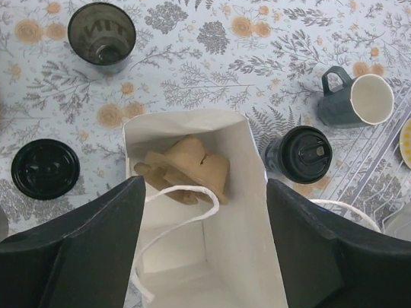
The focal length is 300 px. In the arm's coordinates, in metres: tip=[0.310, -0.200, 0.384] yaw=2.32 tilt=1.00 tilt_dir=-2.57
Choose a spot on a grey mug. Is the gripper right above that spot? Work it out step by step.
Grey mug: at (358, 100)
Where the gripper would land: (154, 181)
Error right in the image ~ 0.332 m
Error up in the image ~ 0.135 m
Image right, in the arm's axes = (cos(yaw), sin(yaw)) = (cos(2.32), sin(2.32)) = (-0.681, 0.732)
Image up, in the arm's axes = (-sin(yaw), cos(yaw)) = (-0.732, -0.681)
Move = error right * image right + error up * image up = 0.332 * (-0.681, 0.732) + 0.135 * (-0.732, -0.681) = (-0.325, 0.151) m
Target = tip + move = (0.310, -0.200) + (-0.325, 0.151) = (-0.015, -0.049) m
Distance to move = sqrt((-0.325)**2 + 0.151**2) = 0.358 m
Lined up (within 0.02 m)? 0.358 >= 0.02, so no
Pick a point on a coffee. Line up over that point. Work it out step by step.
Coffee: at (303, 155)
Where the gripper would land: (154, 181)
Error right in the image ~ 0.219 m
Error up in the image ~ 0.040 m
Image right, in the arm's axes = (cos(yaw), sin(yaw)) = (cos(2.32), sin(2.32)) = (-0.681, 0.732)
Image up, in the arm's axes = (-sin(yaw), cos(yaw)) = (-0.732, -0.681)
Move = error right * image right + error up * image up = 0.219 * (-0.681, 0.732) + 0.040 * (-0.732, -0.681) = (-0.178, 0.133) m
Target = tip + move = (0.310, -0.200) + (-0.178, 0.133) = (0.132, -0.067) m
Distance to move = sqrt((-0.178)**2 + 0.133**2) = 0.222 m
Lined up before the move (within 0.02 m)? 0.222 >= 0.02, so no
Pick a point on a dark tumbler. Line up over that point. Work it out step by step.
Dark tumbler: at (100, 33)
Where the gripper would land: (154, 181)
Error right in the image ~ -0.084 m
Error up in the image ~ 0.234 m
Image right, in the arm's axes = (cos(yaw), sin(yaw)) = (cos(2.32), sin(2.32)) = (-0.681, 0.732)
Image up, in the arm's axes = (-sin(yaw), cos(yaw)) = (-0.732, -0.681)
Move = error right * image right + error up * image up = -0.084 * (-0.681, 0.732) + 0.234 * (-0.732, -0.681) = (-0.114, -0.221) m
Target = tip + move = (0.310, -0.200) + (-0.114, -0.221) = (0.196, -0.421) m
Distance to move = sqrt((-0.114)**2 + (-0.221)**2) = 0.249 m
Lined up before the move (within 0.02 m)? 0.249 >= 0.02, so no
